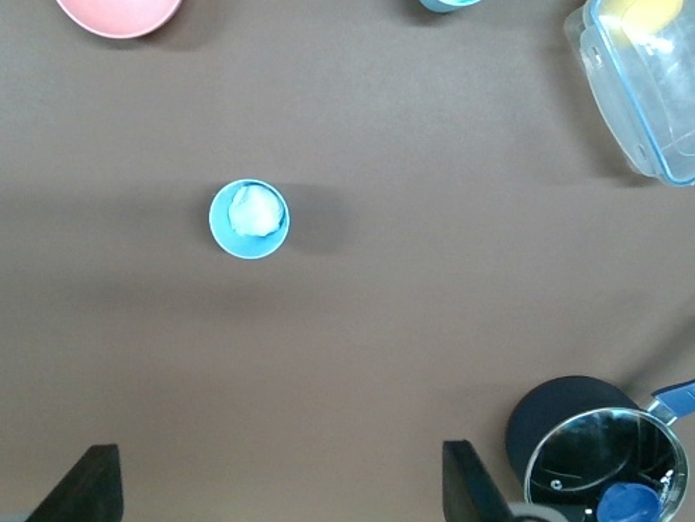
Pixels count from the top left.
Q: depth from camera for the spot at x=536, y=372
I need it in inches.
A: 25.9 in or so.
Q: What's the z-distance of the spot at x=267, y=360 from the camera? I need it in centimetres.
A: The depth is 64.1 cm.
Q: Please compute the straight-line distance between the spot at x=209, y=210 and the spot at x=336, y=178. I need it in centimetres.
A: roughly 14.4 cm
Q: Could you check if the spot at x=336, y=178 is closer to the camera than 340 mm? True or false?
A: False
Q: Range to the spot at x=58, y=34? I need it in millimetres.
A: 544 mm.
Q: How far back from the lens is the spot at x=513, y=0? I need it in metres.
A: Depth: 0.555 m.
